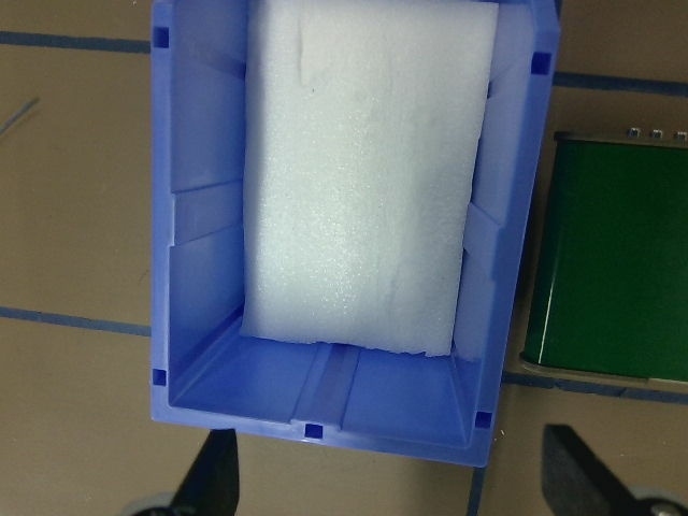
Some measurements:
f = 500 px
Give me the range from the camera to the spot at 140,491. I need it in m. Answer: approx. 0.481 metres
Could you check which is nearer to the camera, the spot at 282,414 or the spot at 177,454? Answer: the spot at 282,414
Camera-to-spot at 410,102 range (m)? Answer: approx. 0.352 metres
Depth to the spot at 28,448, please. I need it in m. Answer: approx. 0.485 metres
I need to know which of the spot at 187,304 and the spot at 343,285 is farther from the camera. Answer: the spot at 343,285
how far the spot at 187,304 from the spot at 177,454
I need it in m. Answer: approx. 0.227 metres
